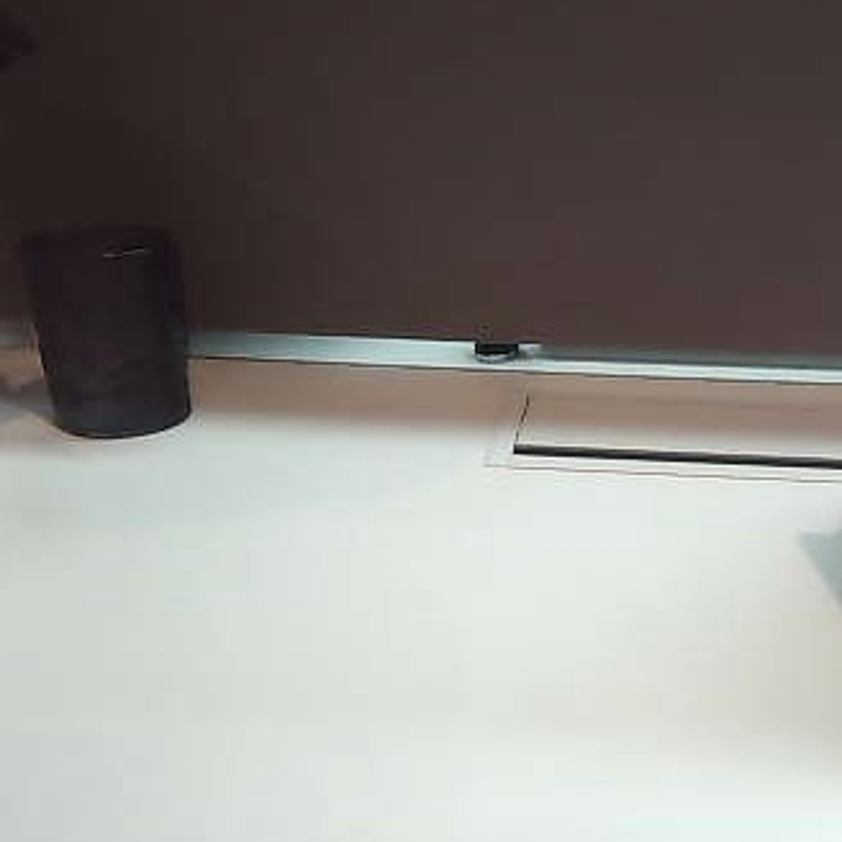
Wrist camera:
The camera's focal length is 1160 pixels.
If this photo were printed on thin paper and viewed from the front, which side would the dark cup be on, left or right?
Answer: Left.
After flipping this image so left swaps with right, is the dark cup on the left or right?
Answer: Right.
